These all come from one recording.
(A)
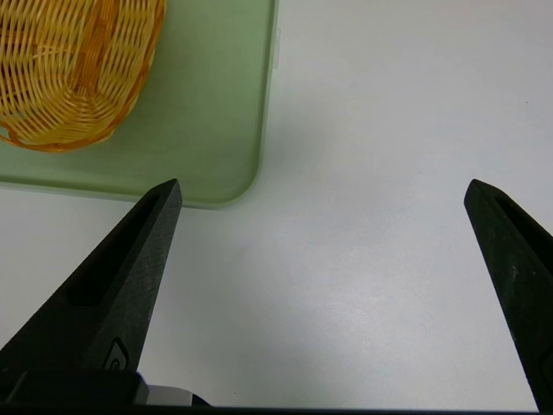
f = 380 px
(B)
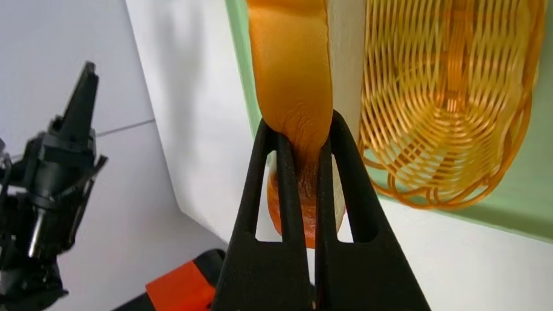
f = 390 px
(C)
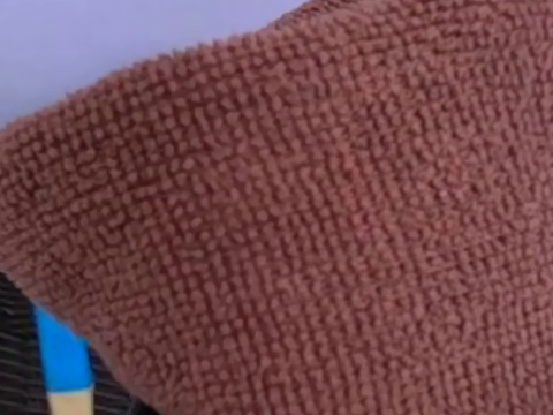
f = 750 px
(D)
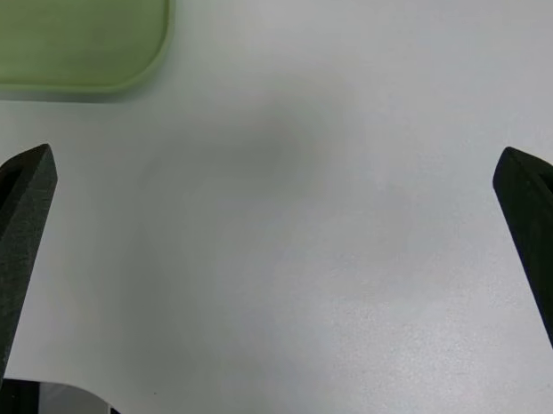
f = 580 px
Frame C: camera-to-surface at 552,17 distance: 70mm.
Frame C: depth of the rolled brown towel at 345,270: 67mm.
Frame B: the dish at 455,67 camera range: 215mm.
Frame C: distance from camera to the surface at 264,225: 66mm.
